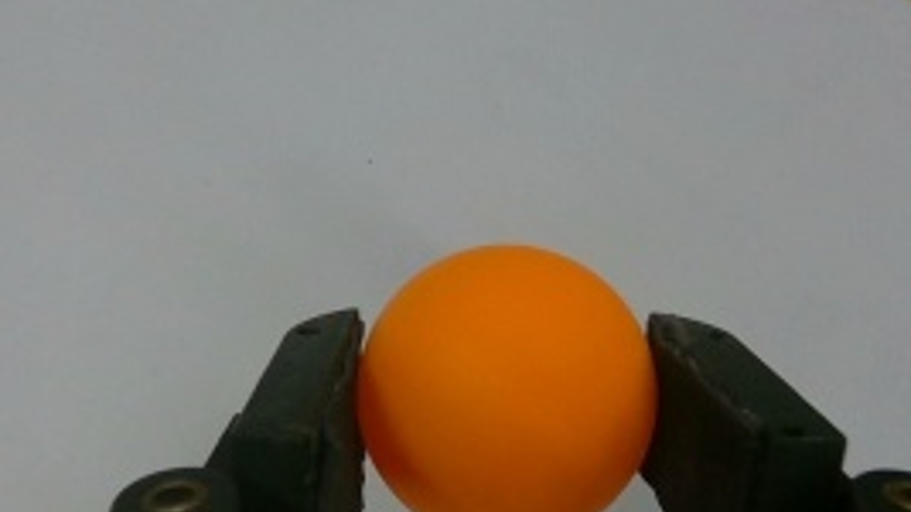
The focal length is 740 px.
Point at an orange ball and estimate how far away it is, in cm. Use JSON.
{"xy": [506, 370], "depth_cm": 8.4}
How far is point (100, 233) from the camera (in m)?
0.197
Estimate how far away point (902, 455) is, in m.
0.196
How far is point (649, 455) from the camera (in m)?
0.097
